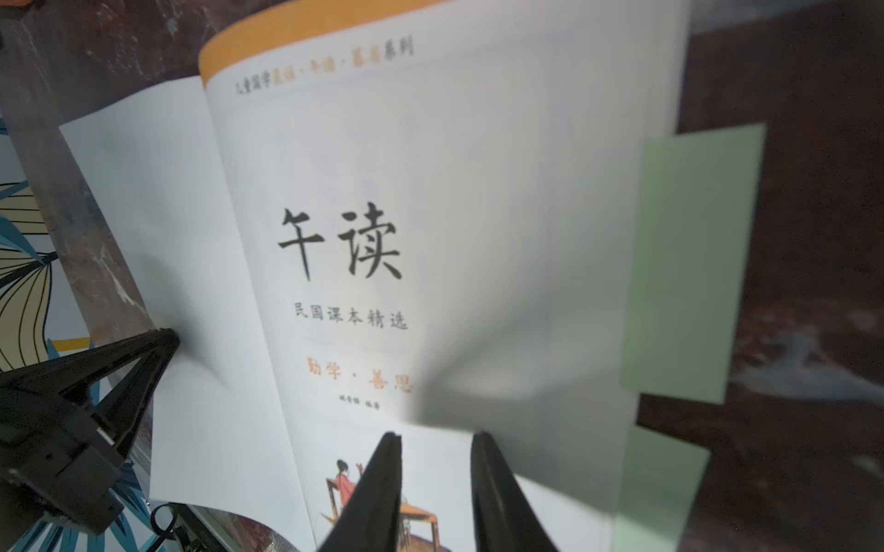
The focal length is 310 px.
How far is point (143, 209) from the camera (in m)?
0.196
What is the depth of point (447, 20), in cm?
6.8
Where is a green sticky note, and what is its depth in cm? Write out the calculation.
Pixel: (701, 169)
Endpoints: (668, 395), (706, 131)
Apparent span = sqrt((706 - 668)**2 + (395 - 131)**2) = 267 px
True span ~ 5.2 cm
Depth = focal length * true span / apparent span = 310 * 5.2 / 267 = 6.0 cm
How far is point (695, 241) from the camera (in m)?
0.061
